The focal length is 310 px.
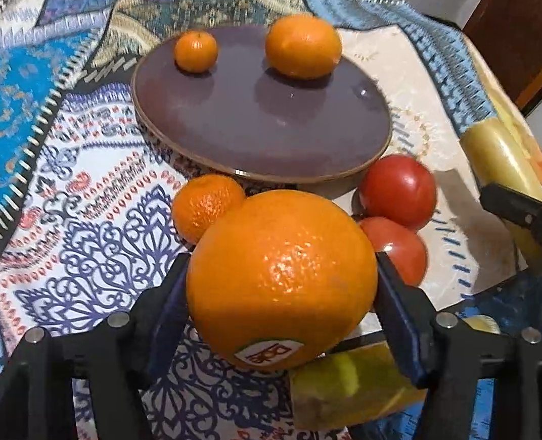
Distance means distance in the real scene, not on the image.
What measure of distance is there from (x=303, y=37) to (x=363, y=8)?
0.231m

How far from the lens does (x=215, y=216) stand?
136 millimetres

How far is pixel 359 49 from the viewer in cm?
26.8

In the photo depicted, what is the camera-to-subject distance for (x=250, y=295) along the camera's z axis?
3.34 inches

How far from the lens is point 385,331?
9.3 centimetres

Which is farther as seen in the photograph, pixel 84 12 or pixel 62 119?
pixel 84 12

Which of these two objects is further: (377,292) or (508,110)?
(508,110)

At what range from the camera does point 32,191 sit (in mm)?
149

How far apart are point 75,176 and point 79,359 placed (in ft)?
0.449

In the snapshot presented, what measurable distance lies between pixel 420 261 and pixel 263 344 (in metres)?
0.093

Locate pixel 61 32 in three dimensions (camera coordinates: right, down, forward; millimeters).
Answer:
(-236, -194, 237)

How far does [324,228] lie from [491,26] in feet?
7.520

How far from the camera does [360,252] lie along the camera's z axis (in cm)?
9.5

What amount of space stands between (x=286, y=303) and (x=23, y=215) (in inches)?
6.37

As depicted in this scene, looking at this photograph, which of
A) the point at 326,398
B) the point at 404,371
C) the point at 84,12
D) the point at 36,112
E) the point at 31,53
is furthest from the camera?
the point at 84,12

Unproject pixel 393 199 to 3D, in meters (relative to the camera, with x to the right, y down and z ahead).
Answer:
(0.066, -0.010, 0.160)

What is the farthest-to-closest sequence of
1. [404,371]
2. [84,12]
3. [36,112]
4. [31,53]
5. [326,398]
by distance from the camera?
[84,12]
[31,53]
[36,112]
[326,398]
[404,371]

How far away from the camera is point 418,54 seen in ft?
0.859

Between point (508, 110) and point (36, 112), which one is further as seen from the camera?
point (508, 110)

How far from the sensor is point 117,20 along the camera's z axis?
234 millimetres

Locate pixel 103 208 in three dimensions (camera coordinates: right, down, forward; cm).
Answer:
(-9.3, -0.4, 15.6)

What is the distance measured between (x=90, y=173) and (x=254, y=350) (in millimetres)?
147

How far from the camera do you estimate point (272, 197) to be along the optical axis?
101 millimetres
